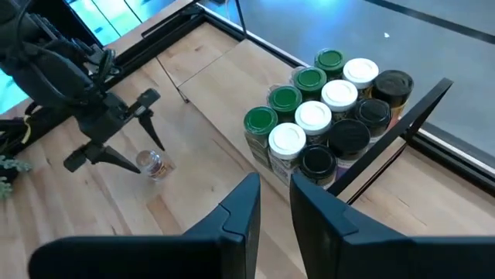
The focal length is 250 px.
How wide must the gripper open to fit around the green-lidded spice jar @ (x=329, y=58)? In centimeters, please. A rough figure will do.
4 cm

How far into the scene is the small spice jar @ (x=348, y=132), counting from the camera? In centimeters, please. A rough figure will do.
29 cm

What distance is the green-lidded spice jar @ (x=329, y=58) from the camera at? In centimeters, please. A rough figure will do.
36 cm

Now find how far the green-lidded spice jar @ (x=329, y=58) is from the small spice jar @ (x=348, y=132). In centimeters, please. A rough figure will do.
13 cm

